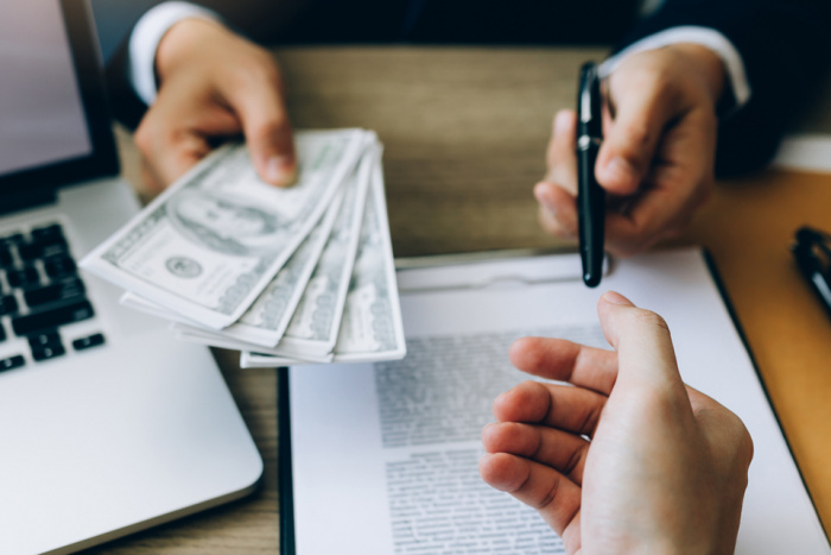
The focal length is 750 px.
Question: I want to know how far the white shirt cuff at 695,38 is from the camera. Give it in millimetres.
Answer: 551 millimetres.

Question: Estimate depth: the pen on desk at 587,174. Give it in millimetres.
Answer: 435 millimetres.

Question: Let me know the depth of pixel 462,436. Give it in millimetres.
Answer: 383 millimetres.

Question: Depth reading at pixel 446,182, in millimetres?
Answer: 534 millimetres.

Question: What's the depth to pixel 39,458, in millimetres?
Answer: 355 millimetres.

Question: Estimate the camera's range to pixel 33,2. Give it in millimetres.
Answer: 398 millimetres.

